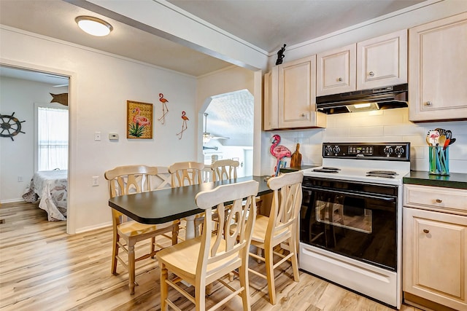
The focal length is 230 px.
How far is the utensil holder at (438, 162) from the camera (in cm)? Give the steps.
Opposite edges: (438, 145), (438, 174)
True span ≈ 22.6 cm
Span in pixels = 174 − 145 = 29 px
Distance = focal length × true span / span in pixels = 230 × 22.6 / 29 = 179.2 cm
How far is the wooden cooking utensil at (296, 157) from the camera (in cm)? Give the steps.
Opposite edges: (297, 142), (295, 168)
True span ≈ 31.1 cm
Span in pixels = √((297 − 295)² + (168 − 142)²) = 26 px
Distance = focal length × true span / span in pixels = 230 × 31.1 / 26 = 275.1 cm
